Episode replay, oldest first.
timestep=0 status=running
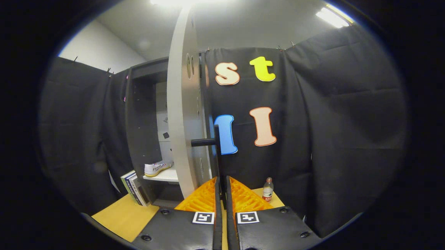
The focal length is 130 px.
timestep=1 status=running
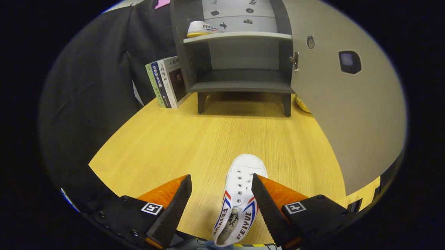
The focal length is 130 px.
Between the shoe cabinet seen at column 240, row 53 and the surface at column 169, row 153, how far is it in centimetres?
53.0
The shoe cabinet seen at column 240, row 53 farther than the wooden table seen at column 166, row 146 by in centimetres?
16.7
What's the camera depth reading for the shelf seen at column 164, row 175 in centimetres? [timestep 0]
47.1
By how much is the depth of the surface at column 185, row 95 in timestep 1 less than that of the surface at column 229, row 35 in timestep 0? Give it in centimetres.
60.5
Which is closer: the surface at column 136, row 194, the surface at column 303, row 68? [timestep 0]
surface at column 136, row 194
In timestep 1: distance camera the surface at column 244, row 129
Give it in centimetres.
33.9
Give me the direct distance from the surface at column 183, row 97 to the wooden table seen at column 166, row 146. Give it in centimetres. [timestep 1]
28.1
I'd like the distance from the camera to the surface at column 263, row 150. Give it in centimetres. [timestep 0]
72.5
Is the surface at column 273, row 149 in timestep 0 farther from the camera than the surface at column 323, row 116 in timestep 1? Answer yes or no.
Yes
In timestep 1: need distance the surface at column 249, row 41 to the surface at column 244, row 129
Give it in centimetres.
45.1
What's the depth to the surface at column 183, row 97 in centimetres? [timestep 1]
50.9
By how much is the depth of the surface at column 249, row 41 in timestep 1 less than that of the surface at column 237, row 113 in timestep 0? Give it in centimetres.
28.4
